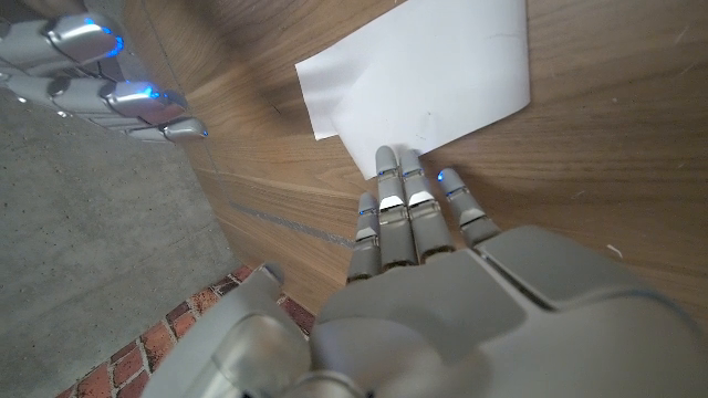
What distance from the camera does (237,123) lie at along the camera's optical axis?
1.464ft

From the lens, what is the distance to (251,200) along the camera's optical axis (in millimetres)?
562

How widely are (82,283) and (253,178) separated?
0.577 meters

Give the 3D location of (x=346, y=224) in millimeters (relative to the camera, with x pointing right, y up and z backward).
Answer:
(-3, -26, -353)

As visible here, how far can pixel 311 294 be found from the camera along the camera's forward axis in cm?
56.4

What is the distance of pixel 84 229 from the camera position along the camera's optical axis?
63.9 centimetres

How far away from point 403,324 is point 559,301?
3.3cm

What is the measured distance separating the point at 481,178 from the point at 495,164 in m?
0.015

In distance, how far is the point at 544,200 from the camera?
0.577ft

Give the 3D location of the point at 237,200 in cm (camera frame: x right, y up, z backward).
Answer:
(-28.5, 1.2, -63.0)

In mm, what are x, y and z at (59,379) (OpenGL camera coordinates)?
(-738, -408, -629)

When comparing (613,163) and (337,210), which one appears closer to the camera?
(613,163)

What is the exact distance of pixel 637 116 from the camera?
5.17 inches

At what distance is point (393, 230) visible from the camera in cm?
11.5

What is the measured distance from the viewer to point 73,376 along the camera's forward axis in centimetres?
64.7

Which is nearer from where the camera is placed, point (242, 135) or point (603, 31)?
point (603, 31)

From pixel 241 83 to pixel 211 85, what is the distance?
0.368 feet

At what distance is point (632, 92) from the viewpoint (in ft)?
0.423

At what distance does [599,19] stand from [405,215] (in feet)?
0.447

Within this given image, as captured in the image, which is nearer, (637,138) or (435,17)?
(637,138)

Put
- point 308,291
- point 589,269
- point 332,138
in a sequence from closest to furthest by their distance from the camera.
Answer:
1. point 589,269
2. point 332,138
3. point 308,291

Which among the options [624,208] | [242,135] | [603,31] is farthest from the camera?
[242,135]

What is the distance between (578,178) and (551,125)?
1.43 inches
